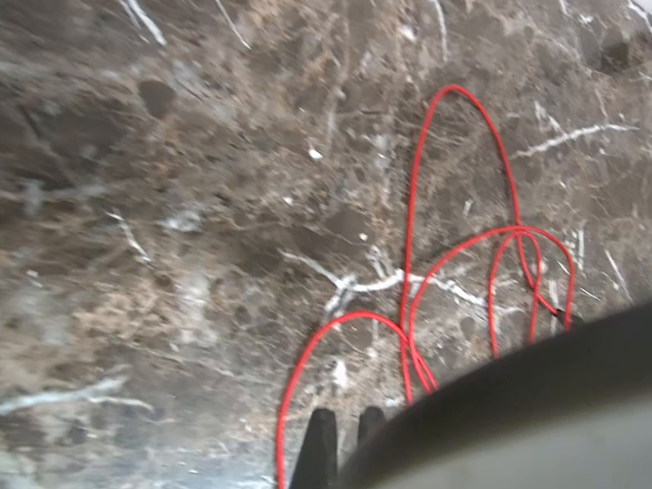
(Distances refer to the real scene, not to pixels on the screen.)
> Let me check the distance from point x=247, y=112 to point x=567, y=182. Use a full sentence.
The straight-line distance between point x=247, y=112 and point x=567, y=182 is 325 mm.
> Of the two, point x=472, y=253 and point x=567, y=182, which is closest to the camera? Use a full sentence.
Between point x=472, y=253 and point x=567, y=182, the one that comes first in depth is point x=472, y=253.
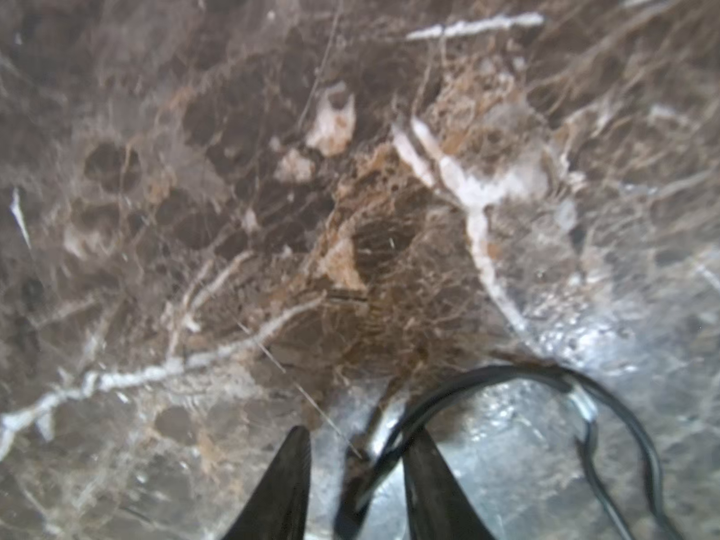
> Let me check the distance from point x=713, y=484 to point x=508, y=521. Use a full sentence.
The straight-line distance between point x=713, y=484 and point x=508, y=521 is 57 mm.
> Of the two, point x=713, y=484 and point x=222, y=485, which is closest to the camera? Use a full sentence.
Between point x=713, y=484 and point x=222, y=485, the one that comes first in depth is point x=713, y=484.
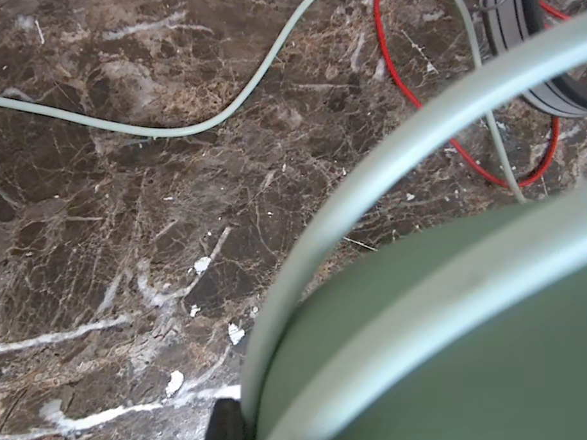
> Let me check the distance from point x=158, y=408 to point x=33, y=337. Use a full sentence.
The straight-line distance between point x=158, y=408 and point x=33, y=337 is 72 mm.
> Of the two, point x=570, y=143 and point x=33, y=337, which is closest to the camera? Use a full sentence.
Between point x=570, y=143 and point x=33, y=337, the one that comes first in depth is point x=33, y=337.
